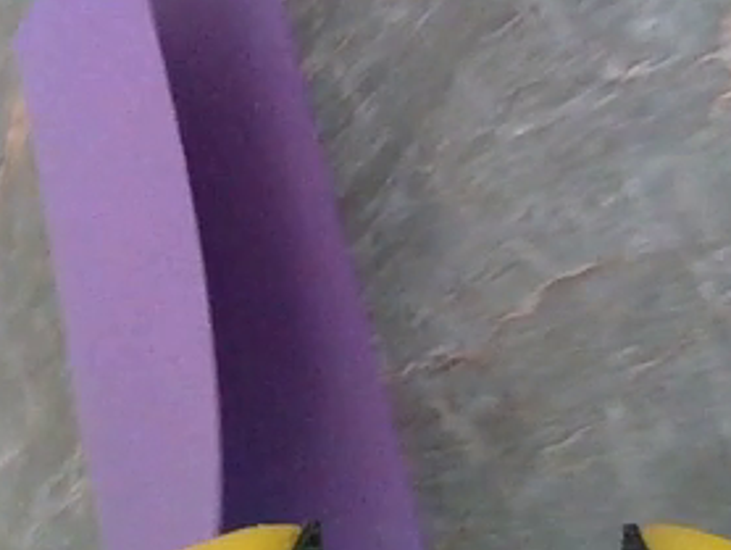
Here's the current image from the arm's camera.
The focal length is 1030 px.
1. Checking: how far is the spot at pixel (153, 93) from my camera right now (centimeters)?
17.9cm
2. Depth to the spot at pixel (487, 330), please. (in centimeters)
16.3cm
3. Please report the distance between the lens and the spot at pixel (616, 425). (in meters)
0.148m
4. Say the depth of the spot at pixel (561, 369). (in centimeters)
15.3cm
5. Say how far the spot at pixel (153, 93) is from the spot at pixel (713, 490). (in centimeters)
11.1cm
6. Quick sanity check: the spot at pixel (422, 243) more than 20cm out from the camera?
nope
